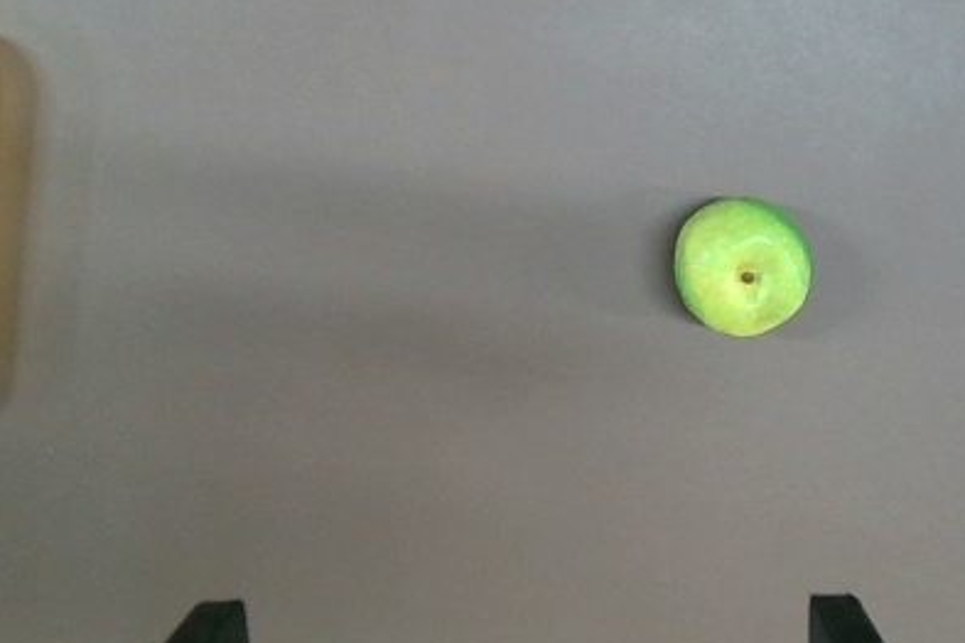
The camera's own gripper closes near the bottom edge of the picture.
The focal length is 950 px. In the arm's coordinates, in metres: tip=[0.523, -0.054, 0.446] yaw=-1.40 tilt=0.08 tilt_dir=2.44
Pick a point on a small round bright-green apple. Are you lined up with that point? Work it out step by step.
Small round bright-green apple: pixel (742, 258)
Going straight down, the gripper lands at: (614, 242)
Error right in the picture ≈ 0.075 m
Error up in the picture ≈ -0.001 m
Picture right, in the arm's axes = (cos(yaw), sin(yaw)) = (cos(-1.40), sin(-1.40)) = (0.170, -0.985)
Picture up, in the arm's axes = (-sin(yaw), cos(yaw)) = (0.985, 0.170)
Move = error right × picture right + error up × picture up = 0.075 × (0.170, -0.985) + (-0.001) × (0.985, 0.170) = (0.012, -0.074) m
Target = tip + move = (0.523, -0.054) + (0.012, -0.074) = (0.535, -0.128) m
Distance to move = √(0.012² + (-0.074)²) = 0.075 m
Lined up (within 0.02 m)? 0.075 ≥ 0.02, so no
